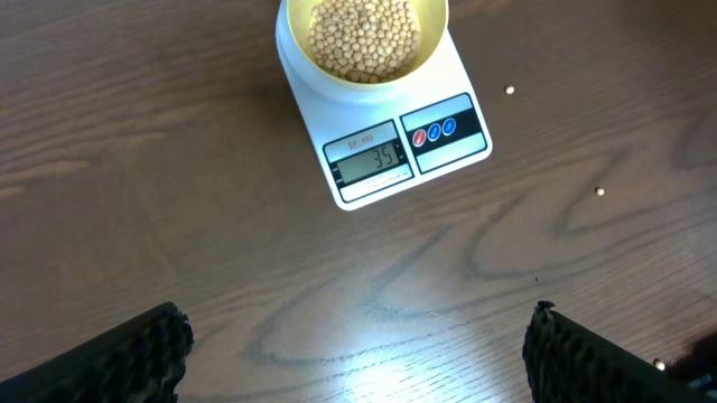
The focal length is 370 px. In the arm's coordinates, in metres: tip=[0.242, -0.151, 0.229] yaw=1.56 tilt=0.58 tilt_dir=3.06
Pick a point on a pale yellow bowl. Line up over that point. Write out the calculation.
Pale yellow bowl: at (299, 24)
Where the gripper would land: (347, 270)
Error right in the picture ≈ -0.040 m
Error up in the picture ≈ 0.192 m
Picture right, in the arm's axes = (cos(yaw), sin(yaw)) = (cos(1.56), sin(1.56)) = (0.011, 1.000)
Picture up, in the arm's axes = (-sin(yaw), cos(yaw)) = (-1.000, 0.011)
Move = error right · picture right + error up · picture up = -0.040 · (0.011, 1.000) + 0.192 · (-1.000, 0.011) = (-0.192, -0.038) m
Goal = tip + move = (0.242, -0.151) + (-0.192, -0.038) = (0.050, -0.189) m
Distance to move = √((-0.192)² + (-0.038)²) = 0.196 m
Lined up to begin with (within 0.02 m)? 0.196 ≥ 0.02, so no
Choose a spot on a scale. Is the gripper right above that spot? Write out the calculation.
Scale: at (397, 134)
Where the gripper would land: (347, 270)
Error right in the picture ≈ 0.042 m
Error up in the picture ≈ 0.119 m
Picture right, in the arm's axes = (cos(yaw), sin(yaw)) = (cos(1.56), sin(1.56)) = (0.011, 1.000)
Picture up, in the arm's axes = (-sin(yaw), cos(yaw)) = (-1.000, 0.011)
Move = error right · picture right + error up · picture up = 0.042 · (0.011, 1.000) + 0.119 · (-1.000, 0.011) = (-0.119, 0.043) m
Goal = tip + move = (0.242, -0.151) + (-0.119, 0.043) = (0.123, -0.108) m
Distance to move = √((-0.119)² + 0.043²) = 0.127 m
Lined up (within 0.02 m)? 0.127 ≥ 0.02, so no
